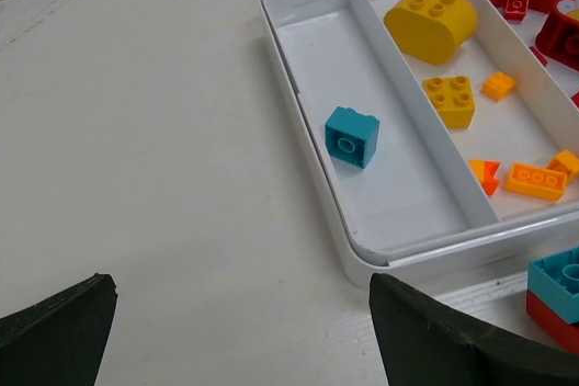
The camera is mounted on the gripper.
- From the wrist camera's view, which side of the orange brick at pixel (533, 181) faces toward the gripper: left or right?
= left
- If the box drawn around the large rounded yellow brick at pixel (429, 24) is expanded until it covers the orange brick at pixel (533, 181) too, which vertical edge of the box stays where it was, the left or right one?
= left
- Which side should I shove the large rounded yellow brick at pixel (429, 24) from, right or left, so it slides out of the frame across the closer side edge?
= left
